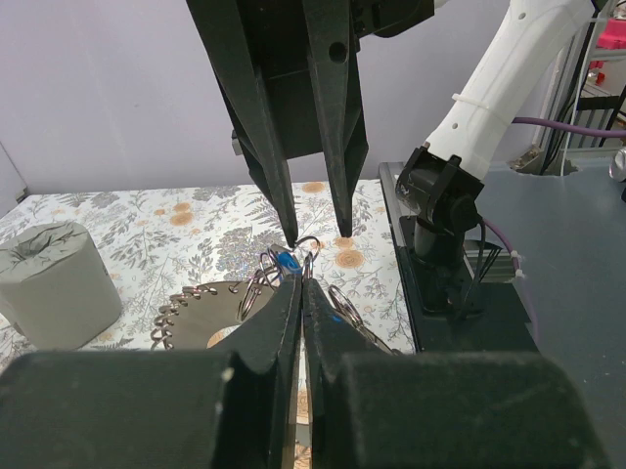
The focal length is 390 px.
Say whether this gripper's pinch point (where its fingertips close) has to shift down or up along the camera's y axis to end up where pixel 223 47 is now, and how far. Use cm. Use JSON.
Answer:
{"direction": "up", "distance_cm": 10.4}

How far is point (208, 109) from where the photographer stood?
2.276 feet

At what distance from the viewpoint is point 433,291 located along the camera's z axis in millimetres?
460

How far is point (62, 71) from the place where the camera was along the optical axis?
2.195 ft

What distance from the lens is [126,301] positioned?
1.634 ft

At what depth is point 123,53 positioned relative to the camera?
2.120ft

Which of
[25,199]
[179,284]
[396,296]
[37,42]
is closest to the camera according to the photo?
[396,296]

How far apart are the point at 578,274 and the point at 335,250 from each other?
0.310 metres

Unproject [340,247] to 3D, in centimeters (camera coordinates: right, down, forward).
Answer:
(5.1, 1.4, 55.5)

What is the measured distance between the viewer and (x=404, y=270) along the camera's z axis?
0.503 m

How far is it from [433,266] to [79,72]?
26.56 inches

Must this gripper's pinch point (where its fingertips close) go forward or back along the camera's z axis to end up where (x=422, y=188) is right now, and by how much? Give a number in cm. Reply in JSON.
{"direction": "forward", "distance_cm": 27.4}

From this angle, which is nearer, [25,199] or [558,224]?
[558,224]

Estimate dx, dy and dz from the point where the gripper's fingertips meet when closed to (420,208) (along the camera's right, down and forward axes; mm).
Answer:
(130, -51, 279)

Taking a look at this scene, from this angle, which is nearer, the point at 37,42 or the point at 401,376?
the point at 401,376

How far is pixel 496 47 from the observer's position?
0.387 metres

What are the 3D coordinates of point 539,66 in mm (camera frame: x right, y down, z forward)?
(236, -173, 382)

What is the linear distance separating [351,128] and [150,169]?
670 mm

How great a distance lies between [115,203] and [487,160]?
2.070 feet

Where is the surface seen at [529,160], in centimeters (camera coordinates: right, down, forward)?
(40.7, -14.0, 68.9)

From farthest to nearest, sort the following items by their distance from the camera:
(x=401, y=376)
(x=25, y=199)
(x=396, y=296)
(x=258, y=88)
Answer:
(x=25, y=199)
(x=396, y=296)
(x=258, y=88)
(x=401, y=376)

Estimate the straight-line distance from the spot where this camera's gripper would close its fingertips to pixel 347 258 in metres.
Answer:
0.390

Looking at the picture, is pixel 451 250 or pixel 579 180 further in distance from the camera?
pixel 579 180

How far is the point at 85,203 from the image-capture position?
2.383 feet

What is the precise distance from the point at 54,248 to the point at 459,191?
1.435 ft

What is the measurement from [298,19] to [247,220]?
476 millimetres

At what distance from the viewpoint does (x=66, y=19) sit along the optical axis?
24.48 inches
